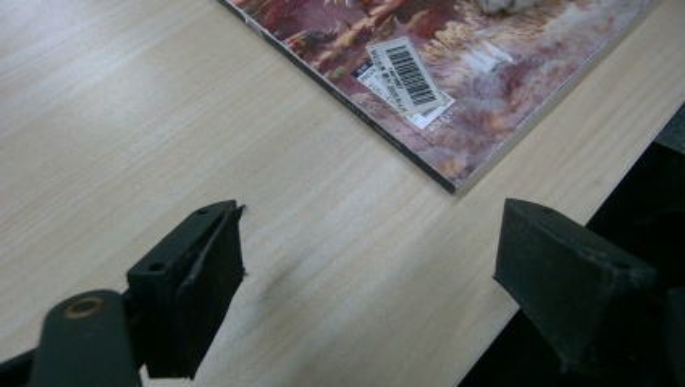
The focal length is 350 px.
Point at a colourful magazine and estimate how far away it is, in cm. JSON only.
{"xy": [449, 74], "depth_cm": 14.2}
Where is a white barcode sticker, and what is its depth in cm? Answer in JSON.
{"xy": [409, 84], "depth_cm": 14.1}
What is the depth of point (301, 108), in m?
0.147
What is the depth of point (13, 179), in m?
0.139
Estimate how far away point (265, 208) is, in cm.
12.8
